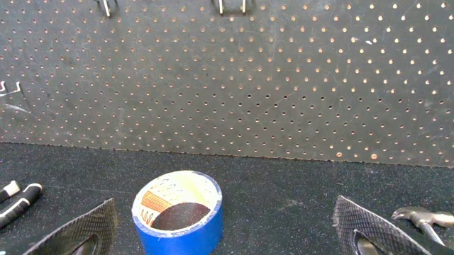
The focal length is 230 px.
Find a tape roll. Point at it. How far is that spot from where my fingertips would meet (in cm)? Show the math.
Where the fingertips would meet: pixel (226, 201), depth ≈ 9.9 cm
Tape roll: pixel (177, 205), depth ≈ 29.1 cm
Ahead = object depth - fingertip depth = 29.1 - 9.9 = 19.2 cm
Right of the fingertips ≈ -6.1 cm
Down from the fingertips ≈ 6.5 cm
Distance = √(ahead² + right² + down²) = √(19.2² + (-6.1)² + 6.5²) = 21.2 cm
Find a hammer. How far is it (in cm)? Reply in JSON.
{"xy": [423, 218], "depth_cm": 25.7}
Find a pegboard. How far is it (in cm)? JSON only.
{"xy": [305, 78], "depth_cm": 31.3}
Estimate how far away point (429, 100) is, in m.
0.306
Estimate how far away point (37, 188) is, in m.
0.316
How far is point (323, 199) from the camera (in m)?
0.298
